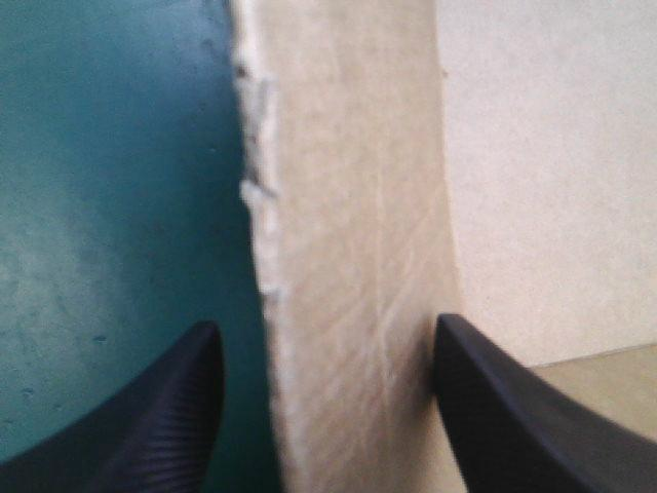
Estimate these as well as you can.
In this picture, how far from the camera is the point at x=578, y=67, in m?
0.176
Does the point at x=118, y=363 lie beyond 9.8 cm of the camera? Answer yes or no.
yes
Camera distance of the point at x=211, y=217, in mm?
173
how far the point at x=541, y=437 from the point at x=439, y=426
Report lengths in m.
0.070
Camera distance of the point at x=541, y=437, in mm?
70
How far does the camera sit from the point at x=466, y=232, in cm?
18.4
